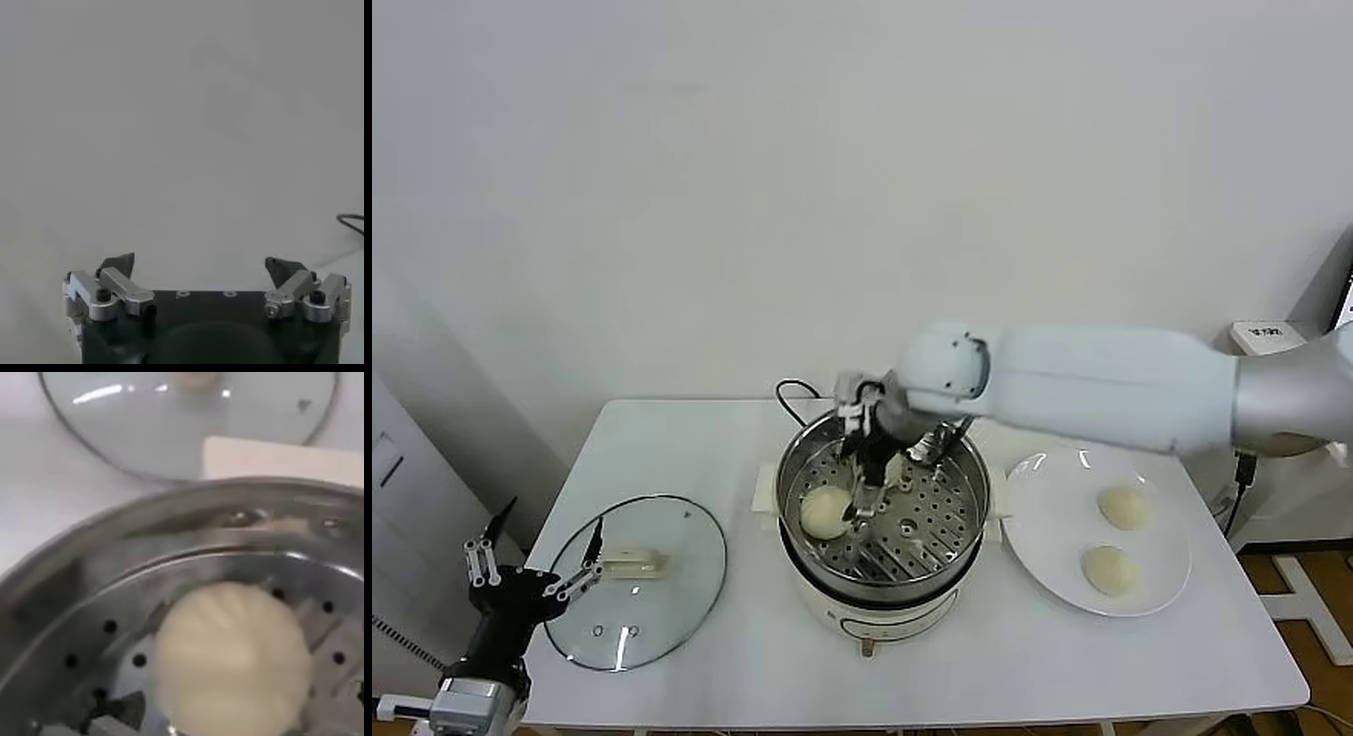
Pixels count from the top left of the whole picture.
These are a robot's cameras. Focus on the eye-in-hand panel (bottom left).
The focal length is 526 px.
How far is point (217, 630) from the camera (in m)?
0.224
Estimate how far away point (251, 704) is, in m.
0.220
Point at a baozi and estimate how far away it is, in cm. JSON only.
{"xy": [231, 657], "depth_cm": 22.0}
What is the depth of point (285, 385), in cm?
46.3
